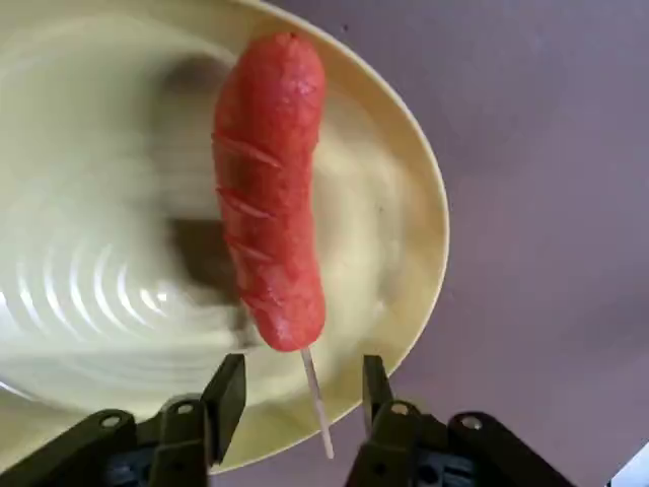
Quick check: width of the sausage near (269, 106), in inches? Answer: 1.0 inches
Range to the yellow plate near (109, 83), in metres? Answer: 0.100 metres
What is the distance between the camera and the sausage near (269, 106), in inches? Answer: 3.5 inches
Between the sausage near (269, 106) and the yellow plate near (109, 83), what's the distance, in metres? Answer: 0.046 metres
